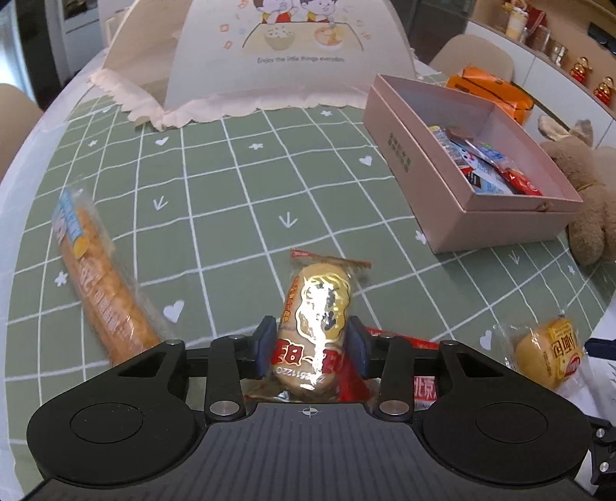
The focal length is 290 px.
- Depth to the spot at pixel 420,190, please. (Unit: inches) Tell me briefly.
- 8.7 inches from the camera.
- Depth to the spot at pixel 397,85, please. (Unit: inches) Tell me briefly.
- 10.8 inches from the camera.
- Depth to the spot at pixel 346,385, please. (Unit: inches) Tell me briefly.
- 5.0 inches from the camera.
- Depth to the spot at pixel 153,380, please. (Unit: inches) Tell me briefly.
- 2.6 inches from the camera.
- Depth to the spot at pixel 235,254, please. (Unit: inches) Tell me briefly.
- 7.7 inches from the camera.
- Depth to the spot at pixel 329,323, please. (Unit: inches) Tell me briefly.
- 5.2 inches from the camera.
